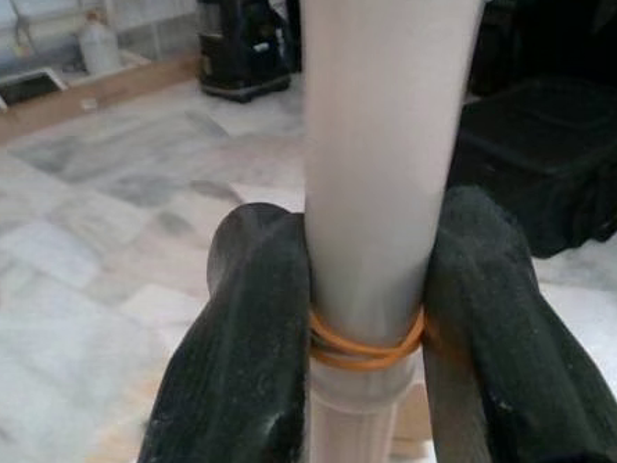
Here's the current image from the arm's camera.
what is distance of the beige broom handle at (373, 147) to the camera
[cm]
That's 7.5 centimetres.

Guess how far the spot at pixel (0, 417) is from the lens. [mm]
Its depth is about 1000 millimetres.

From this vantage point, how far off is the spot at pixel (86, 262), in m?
Maybe 1.301 metres.

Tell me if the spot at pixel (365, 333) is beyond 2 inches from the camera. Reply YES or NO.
YES

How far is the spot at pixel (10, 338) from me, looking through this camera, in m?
Roughly 1.131 metres from the viewpoint.

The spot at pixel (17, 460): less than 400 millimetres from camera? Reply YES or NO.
NO

